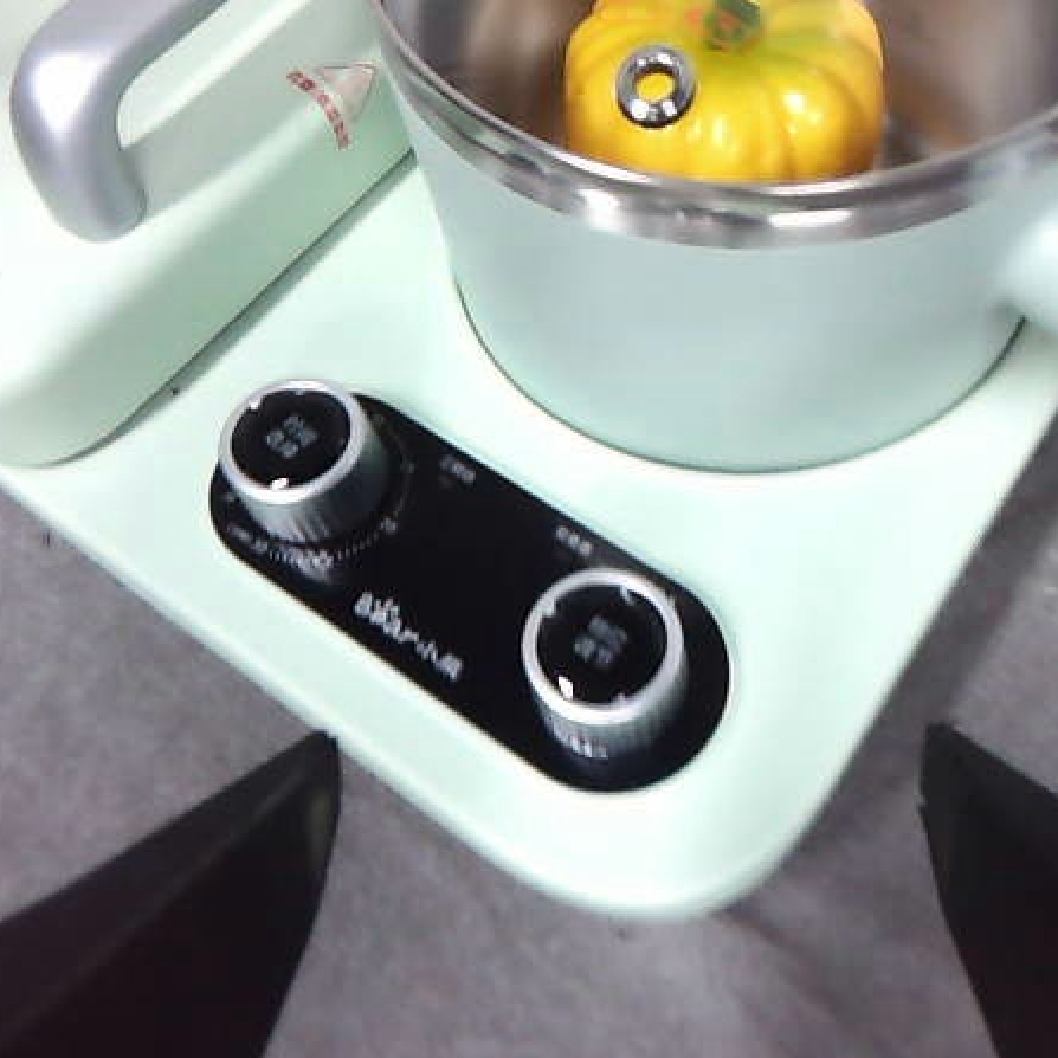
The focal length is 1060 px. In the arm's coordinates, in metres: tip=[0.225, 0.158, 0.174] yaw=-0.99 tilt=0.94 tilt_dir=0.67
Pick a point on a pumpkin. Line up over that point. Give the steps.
Pumpkin: at (763, 86)
Spot straight below the gripper: (697, 984)
Gap right in the picture ~ 0.025 m
Gap up in the picture ~ 0.170 m
Picture right, in the arm's axes = (cos(yaw), sin(yaw)) = (cos(-0.99), sin(-0.99)) = (0.549, -0.836)
Picture up, in the arm's axes = (-sin(yaw), cos(yaw)) = (0.836, 0.549)
Move = gap right * picture right + gap up * picture up = 0.025 * (0.549, -0.836) + 0.170 * (0.836, 0.549) = (0.156, 0.072) m
Target = tip + move = (0.225, 0.158) + (0.156, 0.072) = (0.381, 0.230) m
Distance to move = sqrt(0.156**2 + 0.072**2) = 0.172 m
Lined up to begin with (within 0.02 m)? 0.172 >= 0.02, so no
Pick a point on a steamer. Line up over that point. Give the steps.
Steamer: at (727, 334)
Spot straight below the gripper: (697, 984)
Gap right in the picture ~ 0.013 m
Gap up in the picture ~ 0.098 m
Picture right, in the arm's axes = (cos(yaw), sin(yaw)) = (cos(-0.99), sin(-0.99)) = (0.549, -0.836)
Picture up, in the arm's axes = (-sin(yaw), cos(yaw)) = (0.836, 0.549)
Move = gap right * picture right + gap up * picture up = 0.013 * (0.549, -0.836) + 0.098 * (0.836, 0.549) = (0.089, 0.043) m
Target = tip + move = (0.225, 0.158) + (0.089, 0.043) = (0.314, 0.201) m
Distance to move = sqrt(0.089**2 + 0.043**2) = 0.099 m
Lined up to begin with (within 0.02 m)? 0.099 >= 0.02, so no
